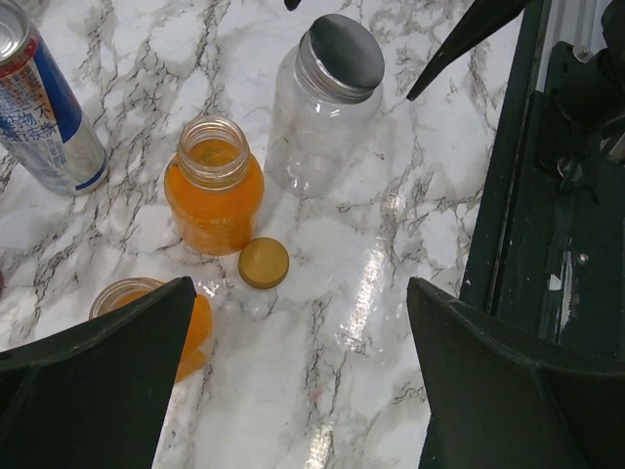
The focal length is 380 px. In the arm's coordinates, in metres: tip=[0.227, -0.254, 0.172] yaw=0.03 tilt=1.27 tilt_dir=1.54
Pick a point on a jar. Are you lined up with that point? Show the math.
Jar: pixel (213, 175)
Spot straight below the gripper: (270, 339)
Gap right in the image: about -0.042 m
Gap up in the image: about 0.071 m
Image right, in the arm's axes = (cos(yaw), sin(yaw)) = (cos(0.03), sin(0.03)) = (1.000, 0.030)
Image up, in the arm's axes = (-sin(yaw), cos(yaw)) = (-0.030, 1.000)
Move = gap right * image right + gap up * image up = -0.042 * (1.000, 0.030) + 0.071 * (-0.030, 1.000) = (-0.044, 0.070) m
Target = tip + move = (0.227, -0.254) + (-0.044, 0.070) = (0.183, -0.184) m
Distance to move = sqrt((-0.044)^2 + 0.070^2) = 0.083 m
Lined up (within 0.02 m)? 0.083 >= 0.02, so no
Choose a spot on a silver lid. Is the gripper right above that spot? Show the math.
Silver lid: pixel (339, 63)
Spot straight below the gripper: (270, 339)
Gap right in the image: about 0.024 m
Gap up in the image: about 0.137 m
Image right, in the arm's axes = (cos(yaw), sin(yaw)) = (cos(0.03), sin(0.03)) = (1.000, 0.030)
Image up, in the arm's axes = (-sin(yaw), cos(yaw)) = (-0.030, 1.000)
Move = gap right * image right + gap up * image up = 0.024 * (1.000, 0.030) + 0.137 * (-0.030, 1.000) = (0.020, 0.138) m
Target = tip + move = (0.227, -0.254) + (0.020, 0.138) = (0.247, -0.116) m
Distance to move = sqrt(0.020^2 + 0.138^2) = 0.139 m
Lined up (within 0.02 m)? 0.139 >= 0.02, so no
